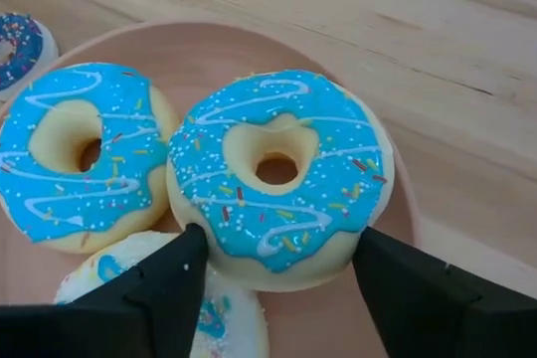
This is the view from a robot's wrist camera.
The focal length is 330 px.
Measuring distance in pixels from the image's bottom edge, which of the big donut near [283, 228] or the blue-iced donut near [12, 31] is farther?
The blue-iced donut.
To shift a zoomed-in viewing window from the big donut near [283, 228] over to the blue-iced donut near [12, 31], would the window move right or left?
Left.
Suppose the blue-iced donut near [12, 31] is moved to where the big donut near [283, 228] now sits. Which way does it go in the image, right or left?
Right.
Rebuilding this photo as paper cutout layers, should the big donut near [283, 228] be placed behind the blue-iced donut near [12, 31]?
No.
